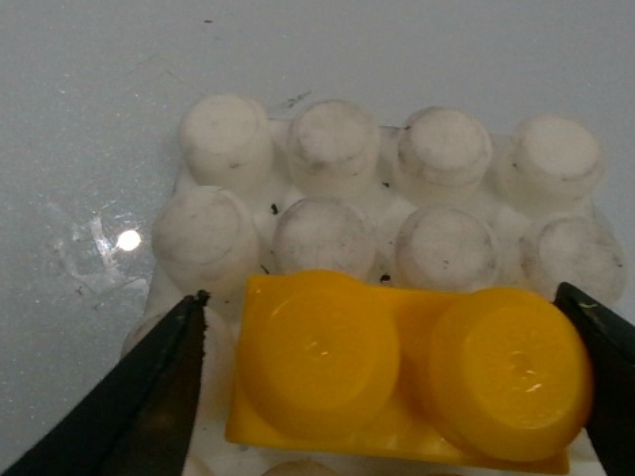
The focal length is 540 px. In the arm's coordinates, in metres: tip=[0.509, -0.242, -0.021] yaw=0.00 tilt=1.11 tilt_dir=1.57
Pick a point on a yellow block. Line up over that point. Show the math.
Yellow block: pixel (409, 369)
Going straight down, the gripper lands at: (362, 288)
Error right in the image: about 0.007 m
Error up in the image: about -0.015 m
Image right, in the arm's axes = (cos(yaw), sin(yaw)) = (cos(0.00), sin(0.00)) = (1.000, 0.000)
Image up, in the arm's axes = (-sin(yaw), cos(yaw)) = (0.000, 1.000)
Move = error right * image right + error up * image up = 0.007 * (1.000, 0.000) + (-0.015) * (0.000, 1.000) = (0.007, -0.015) m
Target = tip + move = (0.509, -0.242) + (0.007, -0.015) = (0.516, -0.257) m
Length of the move = sqrt(0.007^2 + (-0.015)^2) = 0.017 m
Lined up before moving (within 0.02 m)? 0.017 < 0.02, so yes
